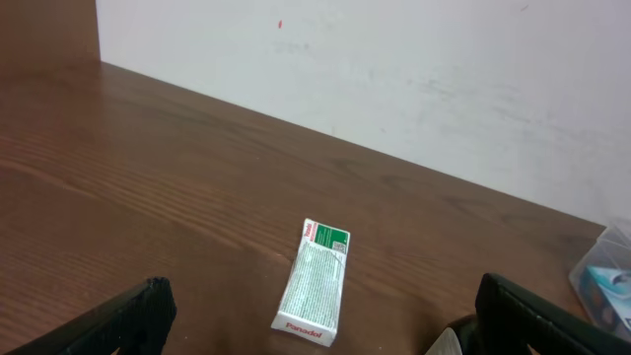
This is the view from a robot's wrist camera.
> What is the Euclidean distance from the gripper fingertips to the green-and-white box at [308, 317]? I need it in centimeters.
Approx. 17 cm
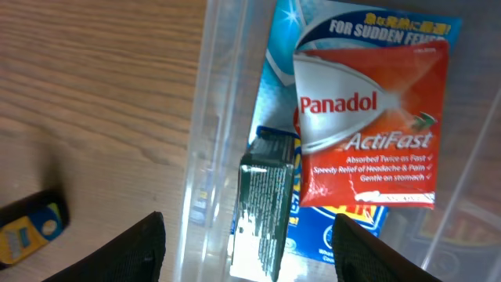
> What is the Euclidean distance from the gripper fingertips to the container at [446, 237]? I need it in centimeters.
Approx. 19 cm
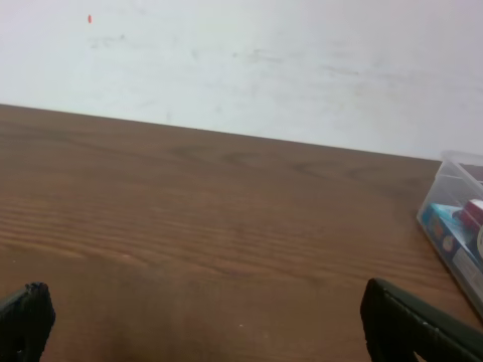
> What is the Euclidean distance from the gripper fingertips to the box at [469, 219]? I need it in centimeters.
Approx. 39 cm
